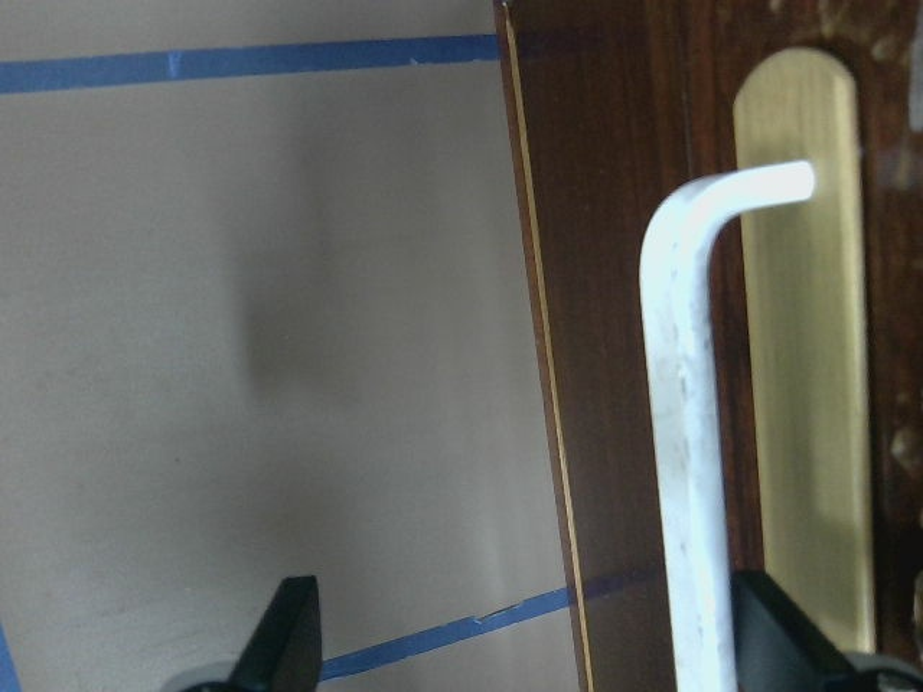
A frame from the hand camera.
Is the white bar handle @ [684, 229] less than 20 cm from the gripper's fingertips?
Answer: Yes
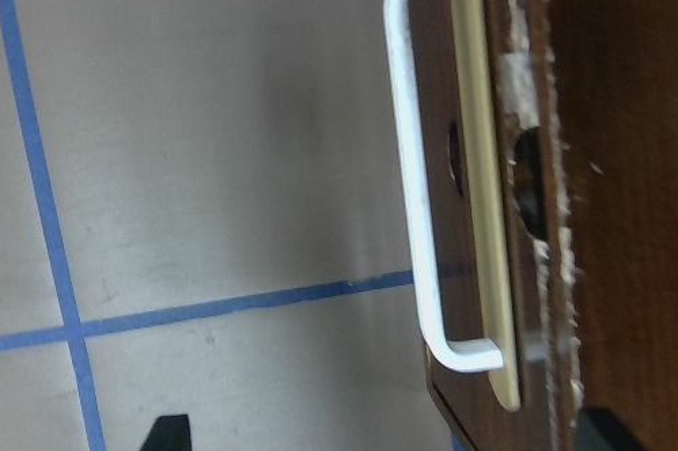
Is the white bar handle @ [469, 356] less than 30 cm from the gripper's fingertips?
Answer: Yes
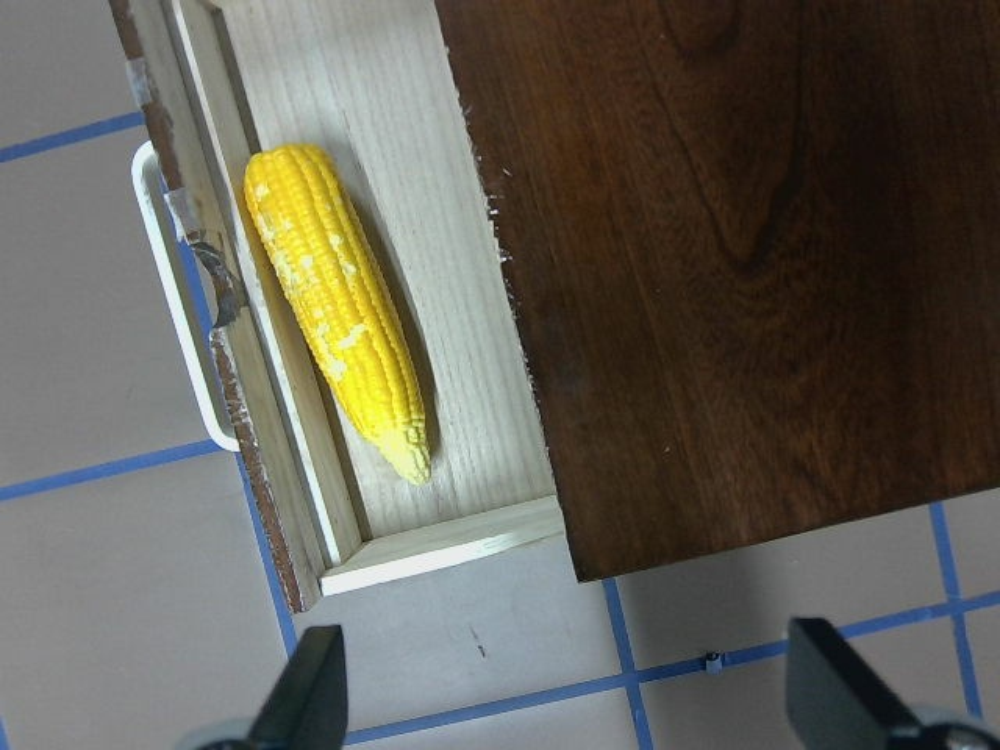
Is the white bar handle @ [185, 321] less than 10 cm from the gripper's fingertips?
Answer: No
